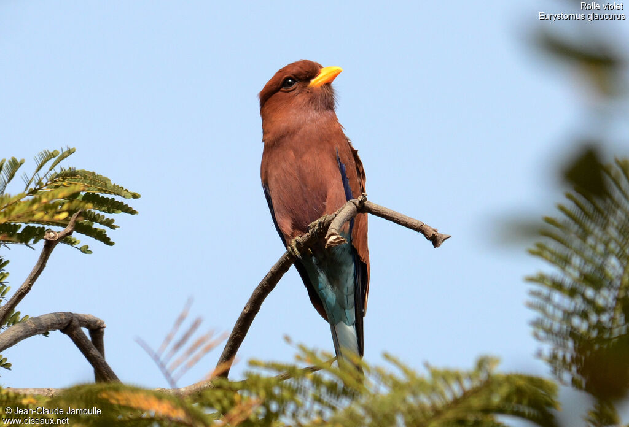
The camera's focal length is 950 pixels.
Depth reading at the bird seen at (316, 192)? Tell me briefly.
0.774 m, roughly.
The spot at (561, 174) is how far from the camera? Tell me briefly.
The camera is 0.354 m from the spot at (561, 174).
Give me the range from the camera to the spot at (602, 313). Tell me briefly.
It's 0.363 m away.
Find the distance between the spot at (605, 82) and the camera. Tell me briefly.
0.353 m, roughly.
